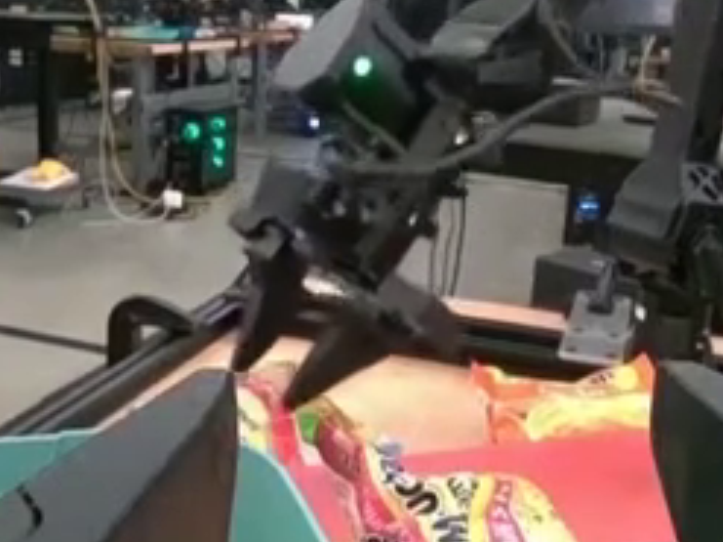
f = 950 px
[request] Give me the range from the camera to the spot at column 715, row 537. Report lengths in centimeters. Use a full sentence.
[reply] The spot at column 715, row 537 lies at roughly 9 cm from the camera.
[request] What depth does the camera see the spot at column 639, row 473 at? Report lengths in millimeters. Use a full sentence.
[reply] From the lens, the spot at column 639, row 473 is about 513 mm away.
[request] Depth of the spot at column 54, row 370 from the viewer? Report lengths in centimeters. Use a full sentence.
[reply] Seen from the camera, the spot at column 54, row 370 lies at a depth of 286 cm.
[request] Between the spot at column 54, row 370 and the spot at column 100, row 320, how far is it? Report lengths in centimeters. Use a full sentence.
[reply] The real-world distance between the spot at column 100, row 320 and the spot at column 54, row 370 is approximately 44 cm.
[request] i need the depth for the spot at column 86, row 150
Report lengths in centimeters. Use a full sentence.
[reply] In this image, the depth of the spot at column 86, row 150 is roughly 515 cm.
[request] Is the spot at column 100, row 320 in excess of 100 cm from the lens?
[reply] Yes
